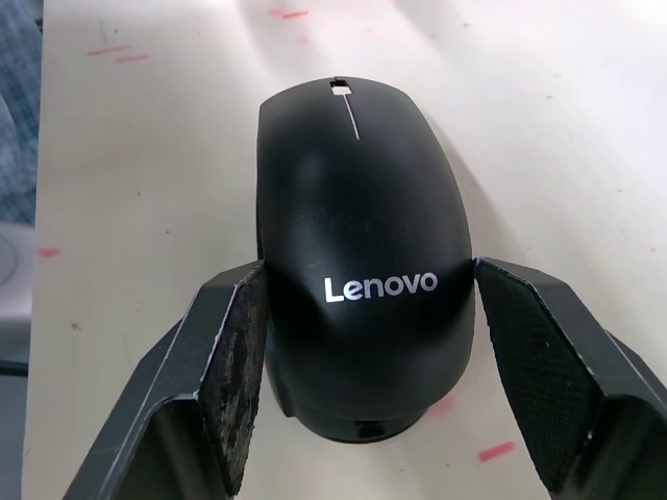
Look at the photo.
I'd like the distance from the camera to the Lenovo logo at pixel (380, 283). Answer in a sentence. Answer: In this image, the depth of the Lenovo logo at pixel (380, 283) is roughly 96 millimetres.
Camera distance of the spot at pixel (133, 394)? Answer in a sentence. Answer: Judging by eye, the spot at pixel (133, 394) is 58 millimetres from the camera.
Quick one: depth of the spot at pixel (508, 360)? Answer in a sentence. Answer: Measured from the camera, the spot at pixel (508, 360) is 85 millimetres away.
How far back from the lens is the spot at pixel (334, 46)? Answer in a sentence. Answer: The depth of the spot at pixel (334, 46) is 217 millimetres.
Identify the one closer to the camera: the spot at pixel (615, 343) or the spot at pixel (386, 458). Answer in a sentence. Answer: Out of the spot at pixel (615, 343) and the spot at pixel (386, 458), closest to the camera is the spot at pixel (615, 343).
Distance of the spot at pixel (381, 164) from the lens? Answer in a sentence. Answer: The camera sees the spot at pixel (381, 164) at a depth of 115 millimetres.
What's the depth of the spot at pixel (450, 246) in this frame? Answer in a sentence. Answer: The camera is separated from the spot at pixel (450, 246) by 107 millimetres.
